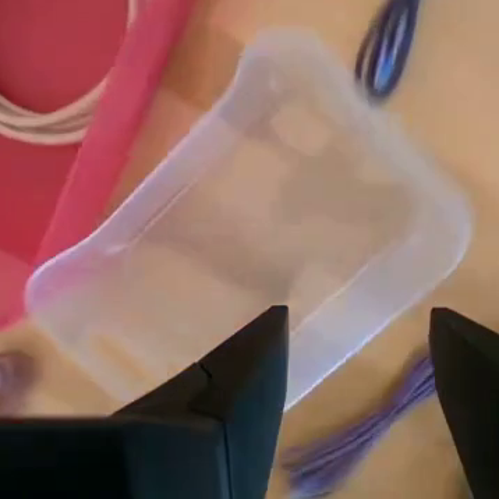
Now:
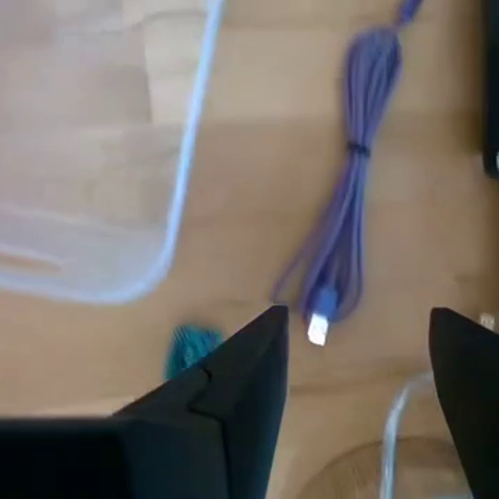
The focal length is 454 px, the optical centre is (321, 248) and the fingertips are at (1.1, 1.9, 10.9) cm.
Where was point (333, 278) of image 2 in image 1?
[324, 473]
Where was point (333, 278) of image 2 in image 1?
[324, 473]
